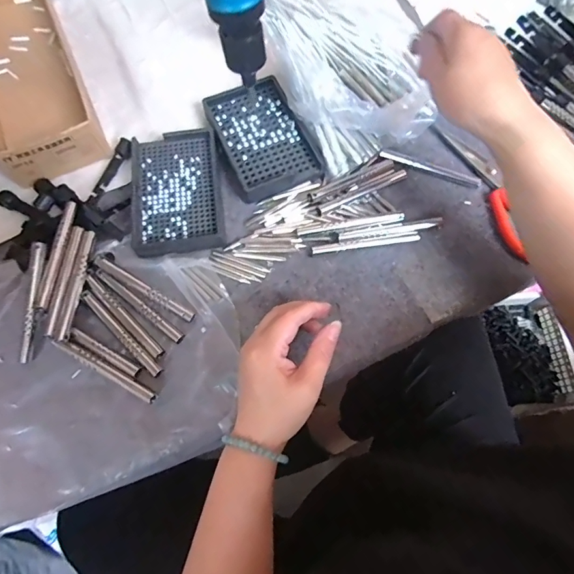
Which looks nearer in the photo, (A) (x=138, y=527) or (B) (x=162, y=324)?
(B) (x=162, y=324)

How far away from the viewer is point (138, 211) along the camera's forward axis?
41.5 cm

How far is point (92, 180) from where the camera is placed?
0.439 m

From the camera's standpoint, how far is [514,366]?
0.912 meters

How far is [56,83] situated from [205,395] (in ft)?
1.389

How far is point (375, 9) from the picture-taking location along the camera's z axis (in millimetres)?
528

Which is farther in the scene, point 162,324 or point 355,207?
point 355,207

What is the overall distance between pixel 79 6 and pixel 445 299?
1.974 feet

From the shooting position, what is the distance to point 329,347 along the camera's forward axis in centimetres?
31.9

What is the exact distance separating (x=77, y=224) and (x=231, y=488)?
288 mm

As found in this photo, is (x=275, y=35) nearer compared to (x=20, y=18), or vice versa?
(x=275, y=35)

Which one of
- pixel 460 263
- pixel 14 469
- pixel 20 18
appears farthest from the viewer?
pixel 20 18

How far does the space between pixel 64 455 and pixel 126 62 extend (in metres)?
0.458

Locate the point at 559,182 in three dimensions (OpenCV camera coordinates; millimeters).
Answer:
(201, -77, 298)

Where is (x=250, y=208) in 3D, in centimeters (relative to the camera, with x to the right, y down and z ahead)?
(-3.9, -8.3, 42.7)

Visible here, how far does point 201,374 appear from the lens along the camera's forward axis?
366 mm

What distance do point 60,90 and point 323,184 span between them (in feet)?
1.125

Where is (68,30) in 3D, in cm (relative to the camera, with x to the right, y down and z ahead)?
(-28.5, -33.6, 52.7)

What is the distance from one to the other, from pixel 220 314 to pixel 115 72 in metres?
0.353

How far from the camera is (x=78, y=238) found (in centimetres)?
39.5

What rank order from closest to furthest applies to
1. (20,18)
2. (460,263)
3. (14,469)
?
(14,469), (460,263), (20,18)

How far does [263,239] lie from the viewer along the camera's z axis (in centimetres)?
41.3

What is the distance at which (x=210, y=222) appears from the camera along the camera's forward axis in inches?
16.15
